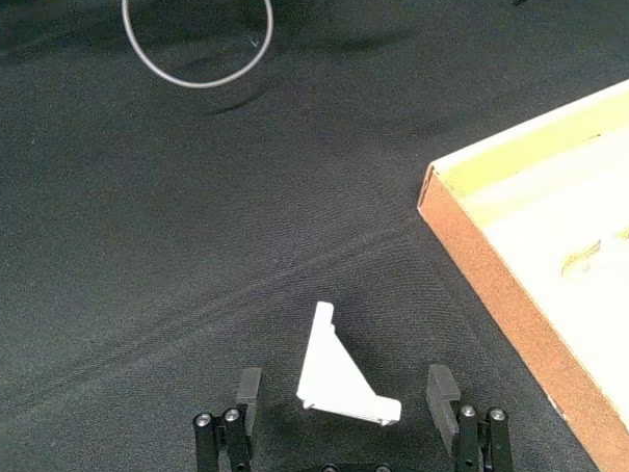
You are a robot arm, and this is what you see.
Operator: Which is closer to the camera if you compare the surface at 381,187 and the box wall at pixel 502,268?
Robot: the box wall at pixel 502,268
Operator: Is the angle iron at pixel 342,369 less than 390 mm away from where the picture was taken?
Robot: yes
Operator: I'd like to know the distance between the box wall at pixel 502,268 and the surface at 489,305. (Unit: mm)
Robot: about 31 mm
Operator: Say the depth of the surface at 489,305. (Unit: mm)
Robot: about 201 mm
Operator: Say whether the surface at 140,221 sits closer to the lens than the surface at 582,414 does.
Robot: no
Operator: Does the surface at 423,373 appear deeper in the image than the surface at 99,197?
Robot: no
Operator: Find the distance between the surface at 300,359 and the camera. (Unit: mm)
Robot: about 196 mm
